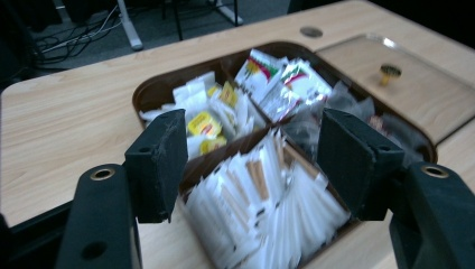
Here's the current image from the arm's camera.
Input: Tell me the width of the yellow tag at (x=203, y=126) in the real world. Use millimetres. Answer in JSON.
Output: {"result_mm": 30}
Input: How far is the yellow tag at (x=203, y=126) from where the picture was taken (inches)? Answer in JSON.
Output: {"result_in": 10.7}
